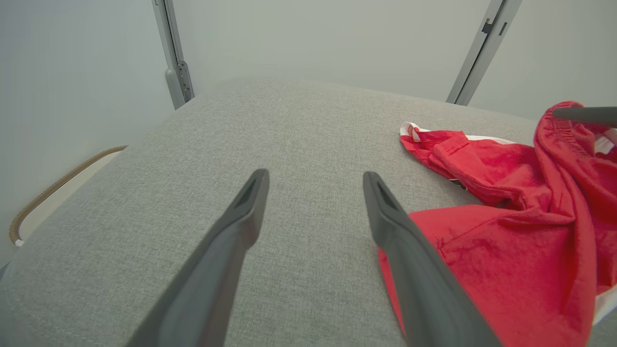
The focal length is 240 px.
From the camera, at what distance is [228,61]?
2.796 feet

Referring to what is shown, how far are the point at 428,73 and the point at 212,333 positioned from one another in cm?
88.9

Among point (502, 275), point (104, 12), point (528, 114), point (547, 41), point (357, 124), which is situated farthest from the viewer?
point (528, 114)

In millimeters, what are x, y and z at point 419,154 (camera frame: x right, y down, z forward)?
(133, -13, 278)

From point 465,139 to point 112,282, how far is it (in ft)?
1.22

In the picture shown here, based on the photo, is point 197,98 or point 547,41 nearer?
point 197,98

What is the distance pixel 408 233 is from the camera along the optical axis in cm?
7.3

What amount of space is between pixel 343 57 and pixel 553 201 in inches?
28.13

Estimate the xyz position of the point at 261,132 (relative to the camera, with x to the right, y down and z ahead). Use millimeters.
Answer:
(-59, -44, 309)

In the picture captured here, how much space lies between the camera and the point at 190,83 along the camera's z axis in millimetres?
899

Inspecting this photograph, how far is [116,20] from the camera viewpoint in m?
0.55

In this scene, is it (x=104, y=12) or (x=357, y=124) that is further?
(x=104, y=12)

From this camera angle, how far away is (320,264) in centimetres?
18.7

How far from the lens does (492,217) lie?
0.18 m

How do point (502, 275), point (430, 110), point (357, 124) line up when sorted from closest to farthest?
point (502, 275) → point (357, 124) → point (430, 110)

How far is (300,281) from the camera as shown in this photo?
0.18 m

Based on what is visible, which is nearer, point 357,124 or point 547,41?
point 357,124

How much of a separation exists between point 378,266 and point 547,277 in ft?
0.41

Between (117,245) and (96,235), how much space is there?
0.02 metres

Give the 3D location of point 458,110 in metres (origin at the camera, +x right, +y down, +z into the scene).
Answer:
(0.274, -0.100, 0.422)

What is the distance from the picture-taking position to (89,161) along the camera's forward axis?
0.54 metres

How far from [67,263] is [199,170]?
129 mm

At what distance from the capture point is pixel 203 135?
30.1cm
